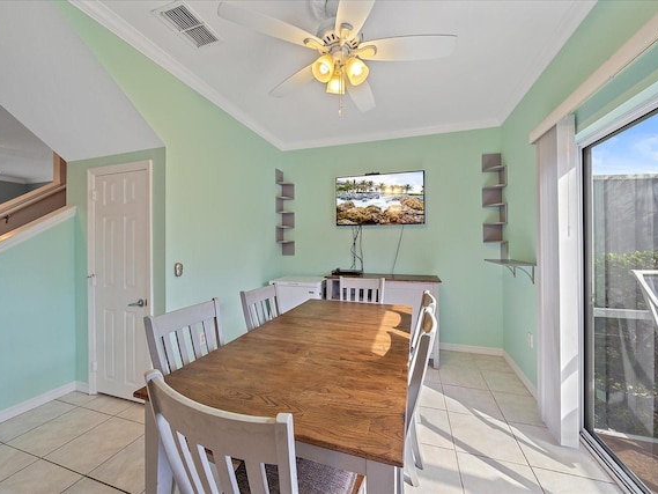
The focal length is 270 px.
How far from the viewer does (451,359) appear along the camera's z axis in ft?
9.77

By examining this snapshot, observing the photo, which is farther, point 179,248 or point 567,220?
point 179,248

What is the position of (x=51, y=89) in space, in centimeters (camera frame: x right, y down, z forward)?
(-197, -112, 199)

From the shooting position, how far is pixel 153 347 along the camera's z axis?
1211 millimetres

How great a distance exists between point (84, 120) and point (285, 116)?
1736mm

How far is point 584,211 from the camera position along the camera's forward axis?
1719 mm

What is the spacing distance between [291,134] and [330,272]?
1913mm

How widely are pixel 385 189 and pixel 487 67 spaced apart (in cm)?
155

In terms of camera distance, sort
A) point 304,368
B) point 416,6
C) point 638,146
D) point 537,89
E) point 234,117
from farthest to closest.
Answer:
point 234,117
point 537,89
point 416,6
point 638,146
point 304,368

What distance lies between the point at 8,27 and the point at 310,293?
2.94 m

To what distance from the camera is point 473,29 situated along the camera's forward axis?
5.80ft

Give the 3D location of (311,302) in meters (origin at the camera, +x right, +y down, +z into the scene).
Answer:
(-0.14, 0.46, 2.23)

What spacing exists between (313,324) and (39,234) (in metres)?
2.47

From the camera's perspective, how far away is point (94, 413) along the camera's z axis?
2.16 meters

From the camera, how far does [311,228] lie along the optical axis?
384 centimetres

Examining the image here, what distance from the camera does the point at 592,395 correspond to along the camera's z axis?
171cm

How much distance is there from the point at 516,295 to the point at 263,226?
9.69 feet

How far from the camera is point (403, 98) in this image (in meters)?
2.64

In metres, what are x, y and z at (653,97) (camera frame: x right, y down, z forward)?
(1.47, -0.67, 1.16)

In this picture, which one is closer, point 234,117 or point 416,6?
point 416,6

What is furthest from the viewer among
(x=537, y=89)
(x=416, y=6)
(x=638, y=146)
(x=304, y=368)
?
(x=537, y=89)

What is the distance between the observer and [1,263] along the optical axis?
2.16 meters

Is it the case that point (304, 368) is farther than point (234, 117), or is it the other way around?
point (234, 117)
